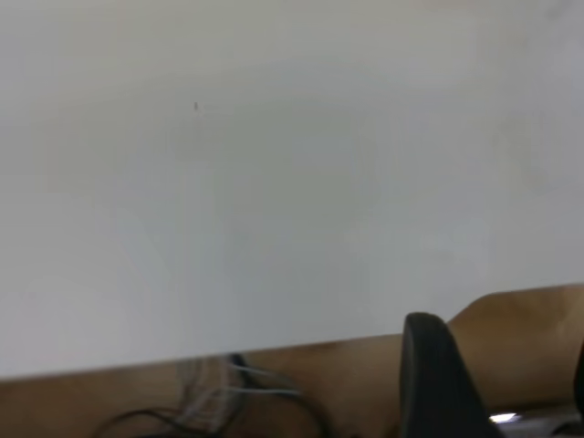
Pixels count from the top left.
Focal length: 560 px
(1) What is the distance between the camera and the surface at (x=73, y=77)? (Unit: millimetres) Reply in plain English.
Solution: In camera coordinates, the surface at (x=73, y=77) has a depth of 553 mm.
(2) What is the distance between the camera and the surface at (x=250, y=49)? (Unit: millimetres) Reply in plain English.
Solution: In camera coordinates, the surface at (x=250, y=49) has a depth of 540 mm.
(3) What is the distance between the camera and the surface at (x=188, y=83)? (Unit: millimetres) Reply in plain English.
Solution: In camera coordinates, the surface at (x=188, y=83) has a depth of 540 mm.
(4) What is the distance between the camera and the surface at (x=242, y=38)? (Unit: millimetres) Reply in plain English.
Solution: In camera coordinates, the surface at (x=242, y=38) has a depth of 543 mm.
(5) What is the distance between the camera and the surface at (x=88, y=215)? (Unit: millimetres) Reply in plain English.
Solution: In camera coordinates, the surface at (x=88, y=215) has a depth of 524 mm.
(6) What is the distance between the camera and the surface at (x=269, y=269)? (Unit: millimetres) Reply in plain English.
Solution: In camera coordinates, the surface at (x=269, y=269) has a depth of 498 mm.
